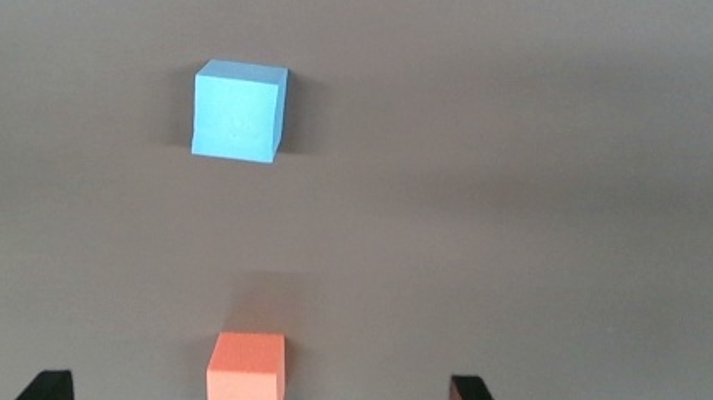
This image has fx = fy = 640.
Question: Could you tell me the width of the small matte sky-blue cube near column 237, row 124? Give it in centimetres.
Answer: 6.2

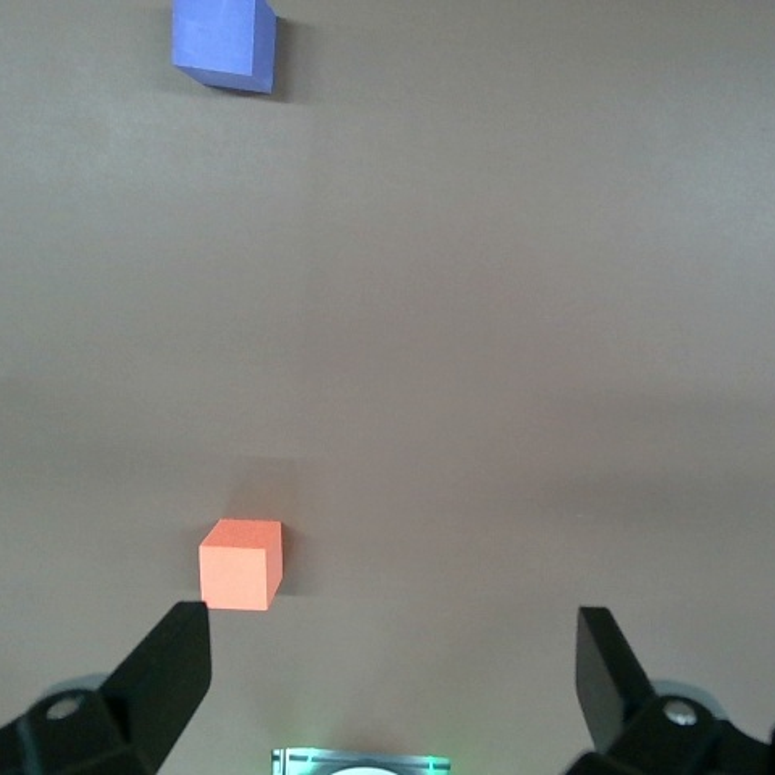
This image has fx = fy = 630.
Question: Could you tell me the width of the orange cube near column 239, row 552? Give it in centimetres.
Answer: 7.4

